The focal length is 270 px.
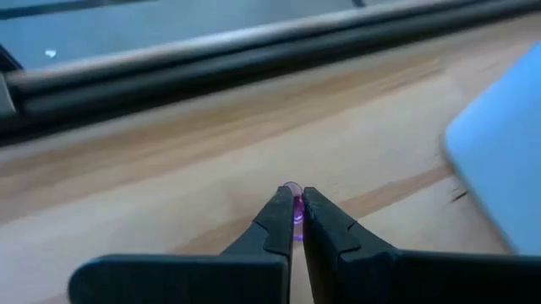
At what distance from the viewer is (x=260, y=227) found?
0.07 m

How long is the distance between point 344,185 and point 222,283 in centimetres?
11.9

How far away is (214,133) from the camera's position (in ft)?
0.49

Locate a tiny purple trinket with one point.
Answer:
[295, 208]

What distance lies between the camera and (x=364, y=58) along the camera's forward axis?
0.19 metres

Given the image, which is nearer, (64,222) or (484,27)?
(64,222)

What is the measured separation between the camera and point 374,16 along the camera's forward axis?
0.19 m

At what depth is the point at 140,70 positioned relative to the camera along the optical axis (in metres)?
0.14

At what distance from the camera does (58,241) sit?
0.12 metres

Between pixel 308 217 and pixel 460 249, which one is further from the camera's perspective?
pixel 460 249

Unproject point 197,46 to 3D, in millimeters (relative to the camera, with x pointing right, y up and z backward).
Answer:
(-43, 63, -157)

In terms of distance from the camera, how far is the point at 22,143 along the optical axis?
0.13 metres

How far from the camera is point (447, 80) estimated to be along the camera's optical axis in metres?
0.19

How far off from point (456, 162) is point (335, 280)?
0.434 ft

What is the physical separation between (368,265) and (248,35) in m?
0.15

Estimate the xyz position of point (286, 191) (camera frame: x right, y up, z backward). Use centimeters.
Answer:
(0.5, -1.3, -10.0)

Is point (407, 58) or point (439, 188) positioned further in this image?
point (407, 58)

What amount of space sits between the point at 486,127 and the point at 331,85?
0.09 m
